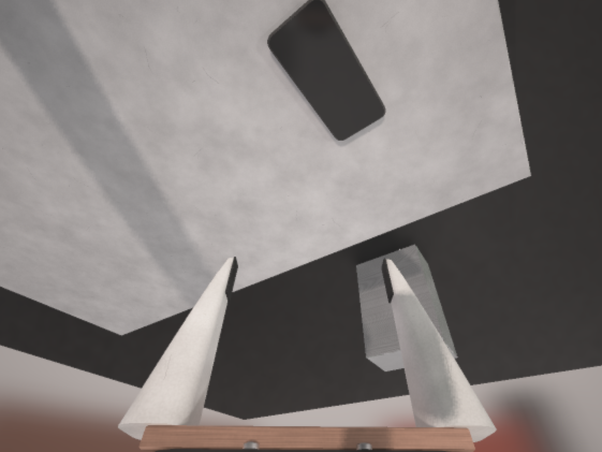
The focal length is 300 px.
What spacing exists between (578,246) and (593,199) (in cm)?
42.5

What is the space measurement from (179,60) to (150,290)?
501mm

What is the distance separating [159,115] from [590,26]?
1470mm

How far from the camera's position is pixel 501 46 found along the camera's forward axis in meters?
0.288

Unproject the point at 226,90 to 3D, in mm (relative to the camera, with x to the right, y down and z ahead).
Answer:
(-83, -154, 336)

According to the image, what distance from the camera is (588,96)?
1.162 metres

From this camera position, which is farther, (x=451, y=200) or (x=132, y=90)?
(x=451, y=200)

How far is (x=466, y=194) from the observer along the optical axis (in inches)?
16.80

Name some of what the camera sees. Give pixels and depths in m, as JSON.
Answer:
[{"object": "phone", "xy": [326, 69], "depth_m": 0.306}]

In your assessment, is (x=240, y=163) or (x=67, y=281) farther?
(x=67, y=281)

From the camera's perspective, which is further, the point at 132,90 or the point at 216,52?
the point at 132,90

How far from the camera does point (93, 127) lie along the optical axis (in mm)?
379

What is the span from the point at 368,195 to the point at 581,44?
126.9 cm

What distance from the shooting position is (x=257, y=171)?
41.5cm

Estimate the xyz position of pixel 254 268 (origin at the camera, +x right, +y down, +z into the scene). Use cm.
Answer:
(-8.8, 8.2, 58.4)

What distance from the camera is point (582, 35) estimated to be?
1.014m

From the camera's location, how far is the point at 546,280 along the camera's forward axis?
2095 mm

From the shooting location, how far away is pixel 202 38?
29.9 cm
